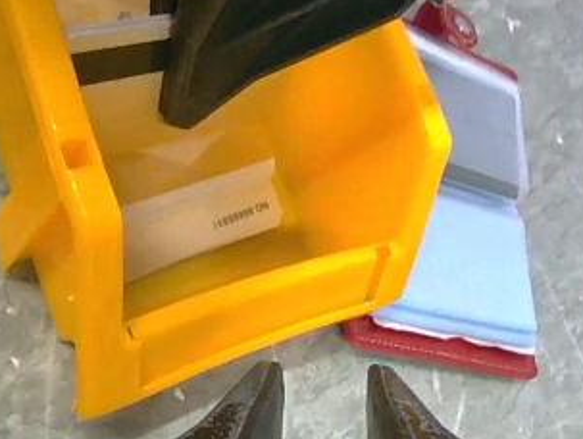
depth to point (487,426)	31.1 centimetres
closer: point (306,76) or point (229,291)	point (229,291)
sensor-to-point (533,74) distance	40.9 centimetres
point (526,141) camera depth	38.7 centimetres
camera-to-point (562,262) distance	37.2 centimetres
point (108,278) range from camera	17.6 centimetres
